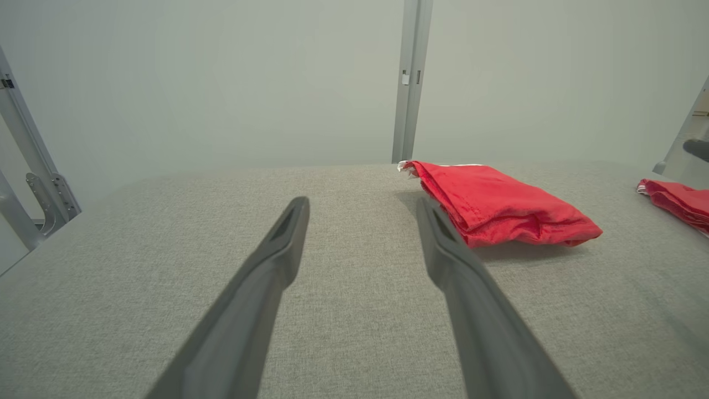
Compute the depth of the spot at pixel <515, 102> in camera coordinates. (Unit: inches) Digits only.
31.0
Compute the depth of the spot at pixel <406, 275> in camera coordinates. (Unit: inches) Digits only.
10.3
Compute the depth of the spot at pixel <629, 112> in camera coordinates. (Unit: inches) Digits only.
32.5
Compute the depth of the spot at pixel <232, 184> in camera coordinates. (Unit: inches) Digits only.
16.5
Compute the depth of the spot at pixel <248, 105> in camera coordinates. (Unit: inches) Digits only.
28.1
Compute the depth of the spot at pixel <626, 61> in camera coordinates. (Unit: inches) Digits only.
29.4
